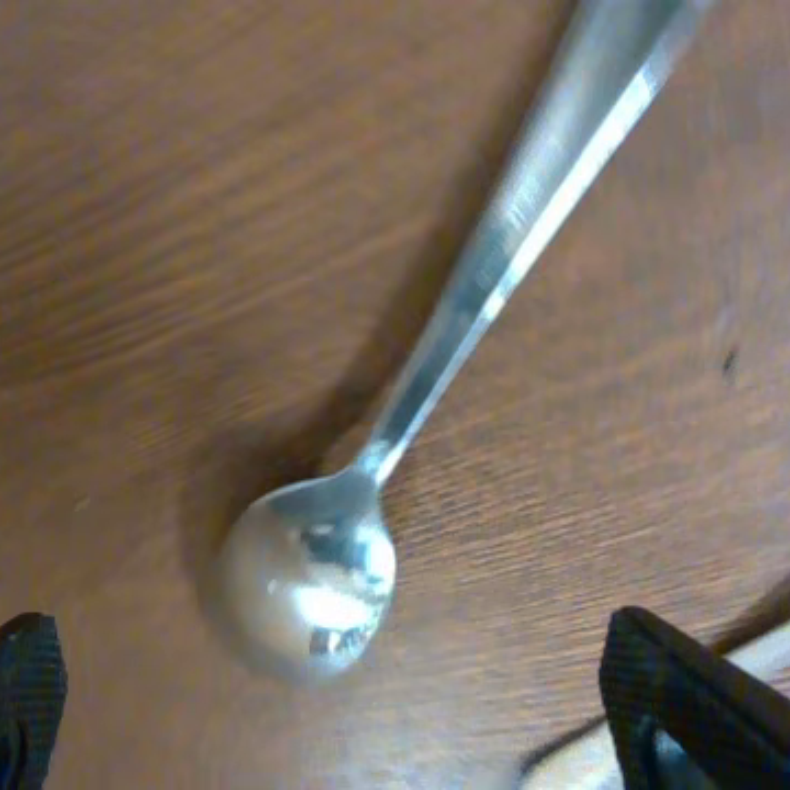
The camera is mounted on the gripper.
Input: Starting a slow downward pan at the top of the picture, which would a viewer see before the other: the metal spoon at 308,549 or the metal handle at 626,40?
Output: the metal handle
Input: Would nudging the camera rightward bring the metal handle at 626,40 closer to the middle of the view?
Output: yes
Input: If objects in the photo were listed from top to bottom, which of the metal spoon at 308,549 or the metal handle at 626,40 would come later?
Output: the metal spoon
Input: If a robot used the metal handle at 626,40's position as its estimate of where the metal spoon at 308,549 is, which way would that estimate be off in the image, right or left?
Output: right
